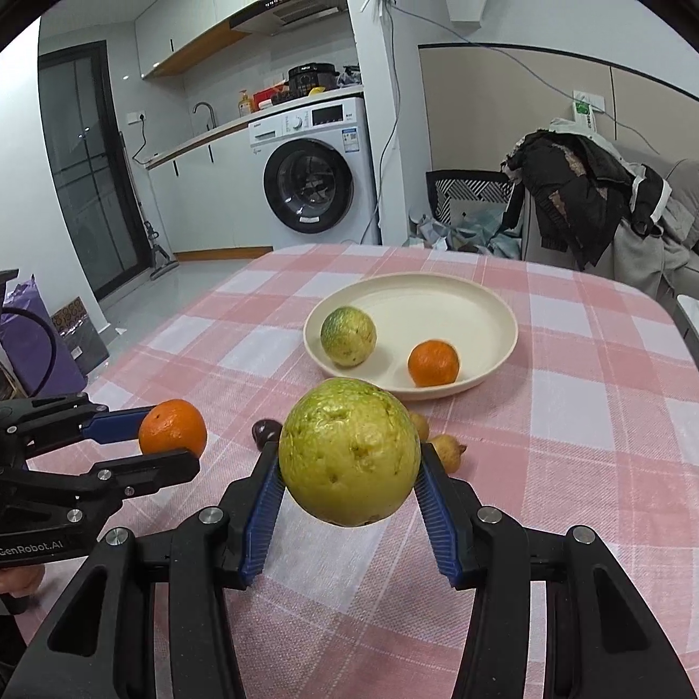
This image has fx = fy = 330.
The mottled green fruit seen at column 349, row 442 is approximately 4 cm in width.
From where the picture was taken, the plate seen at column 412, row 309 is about 33 cm away.
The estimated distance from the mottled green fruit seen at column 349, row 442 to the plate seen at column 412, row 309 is 27 cm.
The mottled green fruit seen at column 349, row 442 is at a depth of 9 cm.
